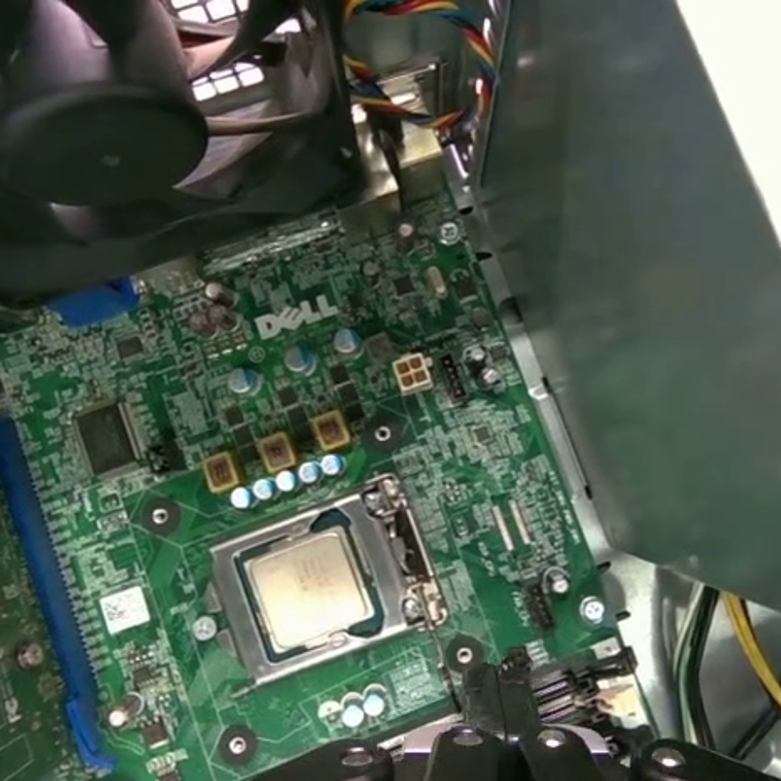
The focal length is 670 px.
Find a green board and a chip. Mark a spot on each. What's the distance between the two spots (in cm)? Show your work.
Green board: pixel (463, 443), depth ≈ 21.7 cm
Chip: pixel (106, 434), depth ≈ 21.0 cm
Offset across the image ≈ 11.4 cm
Depth offset = 21.7 - 21.0 = 0.7 cm
Distance = √(offset across the image² + depth offset²) = √(11.4² + 0.7²) = 11.4 cm
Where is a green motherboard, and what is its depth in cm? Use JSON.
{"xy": [299, 490], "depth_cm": 21.2}
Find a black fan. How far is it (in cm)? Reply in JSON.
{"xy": [76, 166], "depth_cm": 12.0}
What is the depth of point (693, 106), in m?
0.09
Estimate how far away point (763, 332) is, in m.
0.09
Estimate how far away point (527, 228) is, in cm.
18.5
